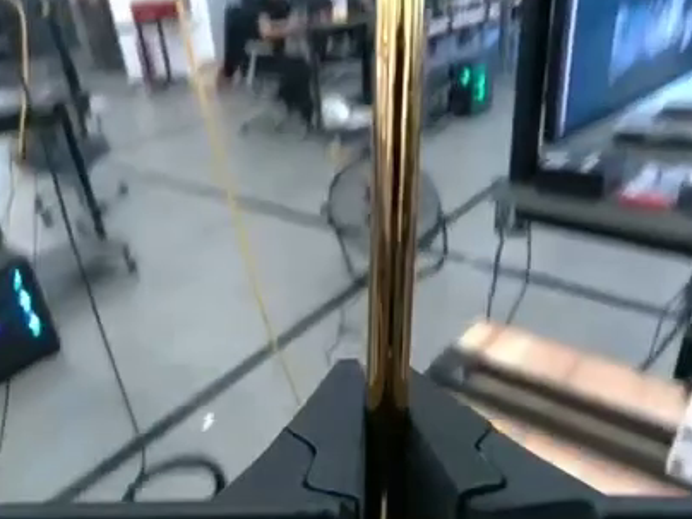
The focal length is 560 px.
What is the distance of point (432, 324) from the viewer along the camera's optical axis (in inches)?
93.87

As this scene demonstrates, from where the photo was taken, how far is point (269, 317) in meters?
2.448

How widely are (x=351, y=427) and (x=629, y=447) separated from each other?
68.7 cm

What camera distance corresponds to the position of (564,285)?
259.5cm

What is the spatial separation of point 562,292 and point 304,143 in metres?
2.705

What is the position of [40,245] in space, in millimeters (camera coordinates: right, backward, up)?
(-1796, -3143, 82)

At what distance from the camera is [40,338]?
88.38 inches

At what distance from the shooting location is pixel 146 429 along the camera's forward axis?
188.1cm

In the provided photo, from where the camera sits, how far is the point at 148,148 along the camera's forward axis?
15.737 ft

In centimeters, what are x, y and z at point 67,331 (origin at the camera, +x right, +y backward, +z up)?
(-128.2, -245.9, -33.0)

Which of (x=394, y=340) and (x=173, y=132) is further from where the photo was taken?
(x=173, y=132)

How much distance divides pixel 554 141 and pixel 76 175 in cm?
293.7

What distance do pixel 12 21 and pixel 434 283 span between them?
2158mm

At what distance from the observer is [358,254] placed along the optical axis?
2.831 meters

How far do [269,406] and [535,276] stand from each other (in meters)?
1.436

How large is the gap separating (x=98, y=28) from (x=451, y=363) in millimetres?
4927

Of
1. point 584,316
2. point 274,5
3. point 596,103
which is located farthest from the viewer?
point 274,5

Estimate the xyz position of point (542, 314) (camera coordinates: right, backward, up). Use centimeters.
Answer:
(83.5, -241.9, -23.6)

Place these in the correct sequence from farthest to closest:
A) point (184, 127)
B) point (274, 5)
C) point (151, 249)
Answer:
point (184, 127) → point (274, 5) → point (151, 249)

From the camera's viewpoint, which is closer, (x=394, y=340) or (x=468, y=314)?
(x=394, y=340)

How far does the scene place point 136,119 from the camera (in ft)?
16.916

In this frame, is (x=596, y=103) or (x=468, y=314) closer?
(x=596, y=103)

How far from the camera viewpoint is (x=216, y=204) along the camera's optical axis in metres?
3.646
